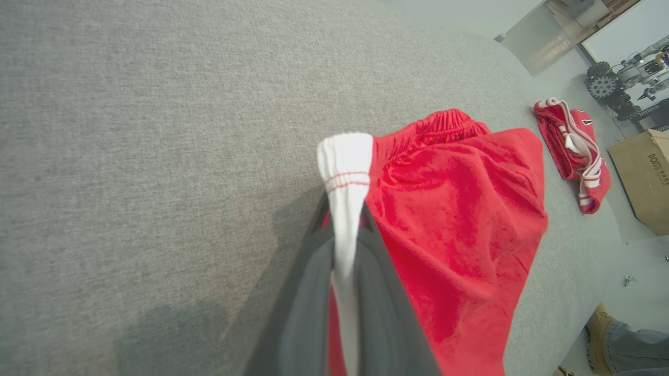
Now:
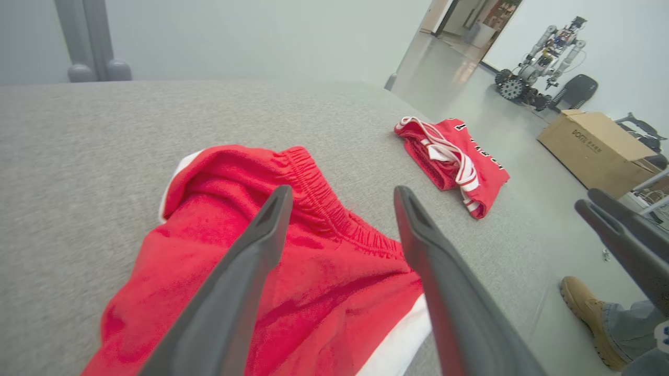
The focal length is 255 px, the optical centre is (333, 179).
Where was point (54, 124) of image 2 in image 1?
[292, 18]
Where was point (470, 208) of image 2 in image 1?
[582, 202]
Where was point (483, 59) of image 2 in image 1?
[583, 42]
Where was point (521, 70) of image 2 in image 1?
[623, 70]
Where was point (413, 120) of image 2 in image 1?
[560, 103]
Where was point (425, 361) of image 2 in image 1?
[543, 306]
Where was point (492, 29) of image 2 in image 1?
[606, 9]
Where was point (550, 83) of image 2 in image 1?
[646, 94]
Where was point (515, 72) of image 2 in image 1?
[615, 69]
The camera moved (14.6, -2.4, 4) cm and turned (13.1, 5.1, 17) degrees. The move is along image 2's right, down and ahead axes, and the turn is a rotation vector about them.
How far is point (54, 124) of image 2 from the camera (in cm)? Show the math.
Same point in image 1: (292, 18)
Lens distortion: too large to triangulate
Depth ≈ 20.2 cm
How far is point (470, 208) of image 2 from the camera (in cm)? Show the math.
Same point in image 1: (582, 202)
Lens distortion: too large to triangulate
Depth ≈ 32.7 cm
